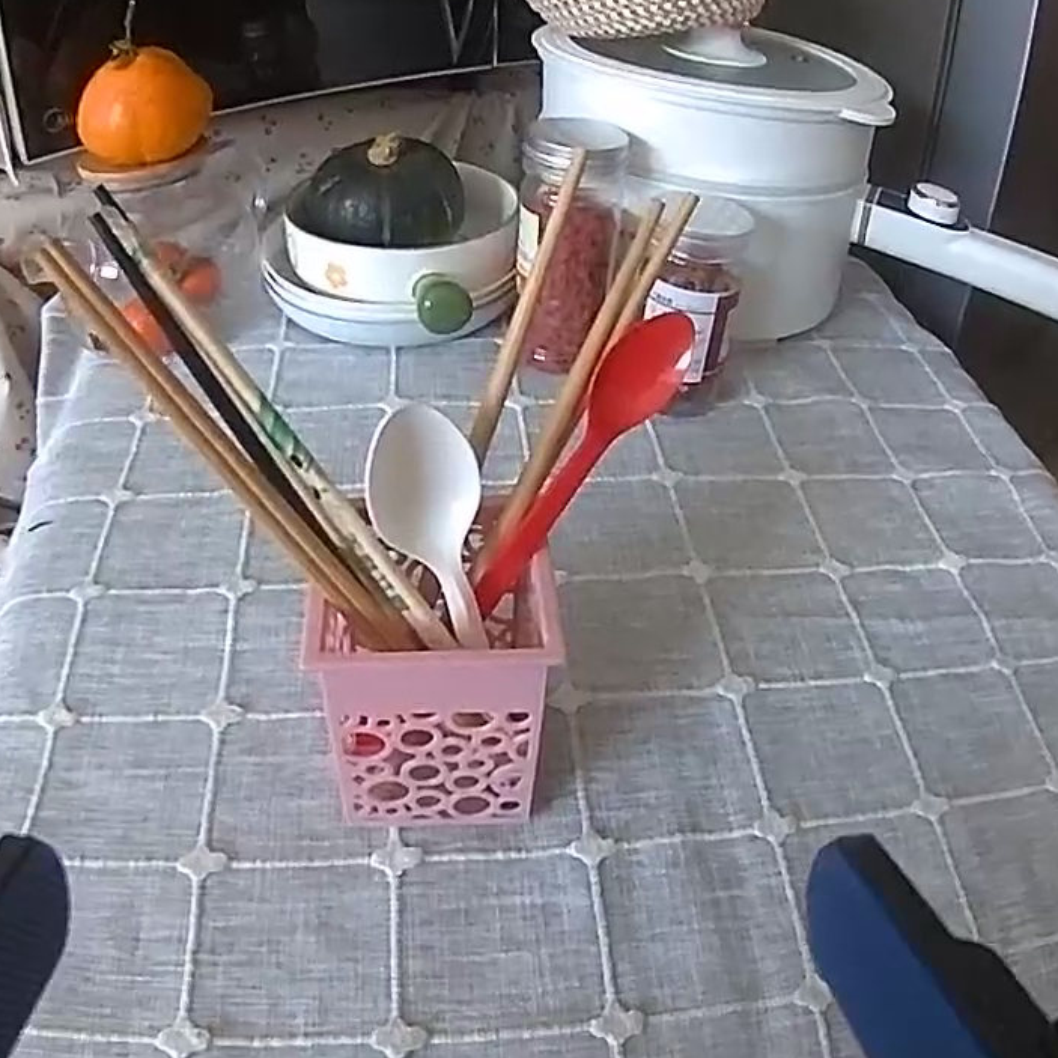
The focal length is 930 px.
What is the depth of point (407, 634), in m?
0.292
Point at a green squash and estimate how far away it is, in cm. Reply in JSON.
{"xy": [393, 224], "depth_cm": 52.2}
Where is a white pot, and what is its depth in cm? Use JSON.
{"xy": [717, 179], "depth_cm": 47.2}
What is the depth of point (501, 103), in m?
0.723
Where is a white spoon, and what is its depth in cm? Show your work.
Location: (426, 503)
Edges: (370, 522), (474, 523)
Size in pixels = √((474 - 370)² + (523 - 522)²) = 104 px
Physical size ≈ 3.3 cm
Distance = focal length · physical size / size in pixels = 930 · 3.3 / 104 = 29.5 cm
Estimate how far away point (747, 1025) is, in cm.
27.4
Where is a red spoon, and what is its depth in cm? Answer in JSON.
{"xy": [604, 413], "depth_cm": 28.9}
